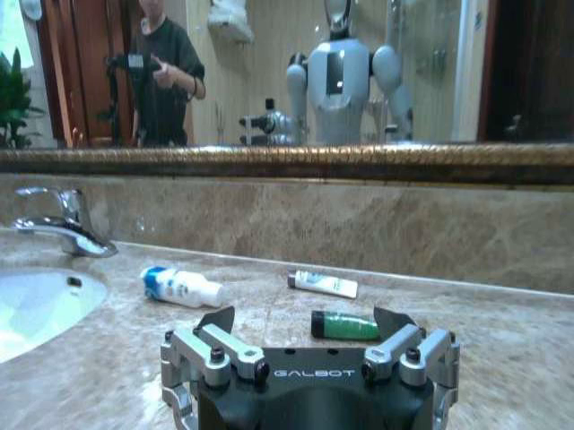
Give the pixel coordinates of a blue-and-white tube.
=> (182, 287)
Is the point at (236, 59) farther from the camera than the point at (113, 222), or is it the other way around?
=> the point at (236, 59)
